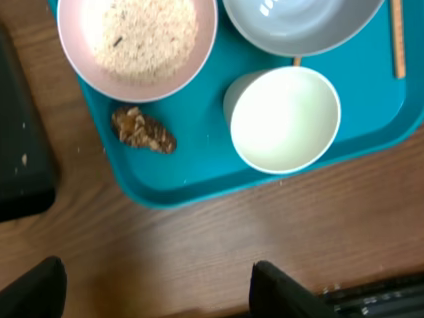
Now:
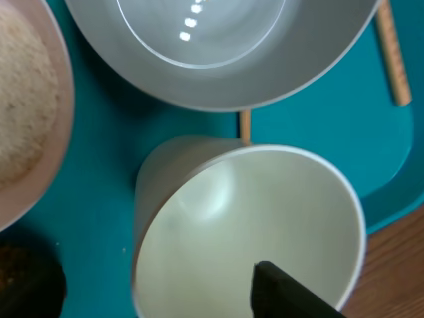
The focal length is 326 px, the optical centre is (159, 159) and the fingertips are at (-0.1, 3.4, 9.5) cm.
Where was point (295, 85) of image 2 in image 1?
[327, 45]
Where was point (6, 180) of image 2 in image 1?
[160, 78]
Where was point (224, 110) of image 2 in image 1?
[286, 53]
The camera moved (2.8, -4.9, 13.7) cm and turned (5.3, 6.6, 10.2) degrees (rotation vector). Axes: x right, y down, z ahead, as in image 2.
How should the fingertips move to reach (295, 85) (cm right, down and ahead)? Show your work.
In image 1: (327, 45)
Lens distortion: small
Without the rotation = (327, 45) rotated by (-5.3, -6.6, -10.2) degrees = (260, 60)
Disparity in x = 260 - 295 = -35 px
Pixels from centre = 260 - 159 = 101 px
Depth = (focal length * move right - pixels from centre * move ahead) / disparity = (326 * 2.8 - 101 * 13.7) / (-35) = (912.8 - 1383.7) / (-35) = -470.9 / (-35) = 13.5 cm
Right of the camera = (x - centre x) * depth / focal length = (295 - 159) * 13.5 / 326 = 5.6 cm
Down from the camera = (y - centre y) * depth / focal length = (85 - 159) * 13.5 / 326 = -3.1 cm
From the fingertips = (right, down, depth) - fingertips = (5.6, -3.1, 13.5) - (-0.1, 3.4, 9.5) = (5.7, -6.5, 4.0) cm
Would the fingertips close on that exact spot? no
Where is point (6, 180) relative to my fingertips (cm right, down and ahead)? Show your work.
In image 1: (160, 78)
Lens distortion: small
Without the rotation = (160, 78) rotated by (-5.3, -6.6, -10.2) degrees = (111, 113)
Disparity in x = 111 - 6 = 105 px
Pixels from centre = 111 - 159 = -48 px
Depth = (focal length * move right - pixels from centre * move ahead) / disparity = (326 * 2.8 - (-48) * 13.7) / 105 = (912.8 - (-657.6)) / 105 = 1570.4 / 105 = 15.0 cm
Right of the camera = (x - centre x) * depth / focal length = (6 - 159) * 15.0 / 326 = -7.0 cm
Down from the camera = (y - centre y) * depth / focal length = (180 - 159) * 15.0 / 326 = 1.0 cm
From the fingertips = (right, down, depth) - fingertips = (-7.0, 1.0, 15.0) - (-0.1, 3.4, 9.5) = (-6.9, -2.4, 5.5) cm
Would the fingertips close on that exact spot? no
